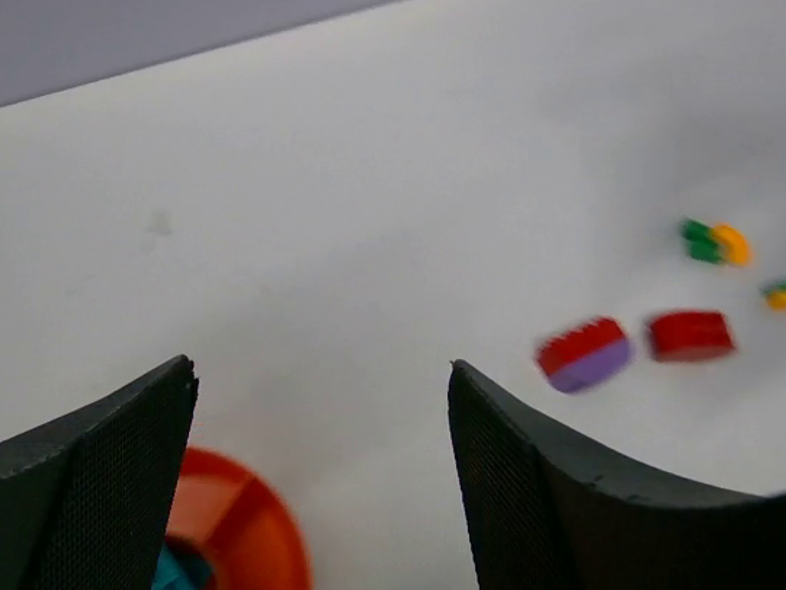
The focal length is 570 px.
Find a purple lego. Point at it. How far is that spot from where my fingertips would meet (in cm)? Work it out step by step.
Where the fingertips would meet: at (318, 369), depth ~ 14.9 cm
Purple lego: at (593, 369), depth ~ 42.2 cm
Forward = object depth - fingertip depth = 42.2 - 14.9 = 27.3 cm
Right of the fingertips ~ 19.4 cm
Down from the fingertips ~ 3.3 cm
Straight-line distance = sqrt(forward**2 + right**2 + down**2) = sqrt(27.3**2 + 19.4**2 + 3.3**2) = 33.7 cm
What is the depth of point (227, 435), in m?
0.399
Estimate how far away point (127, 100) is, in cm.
52.1
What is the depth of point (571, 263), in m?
0.502
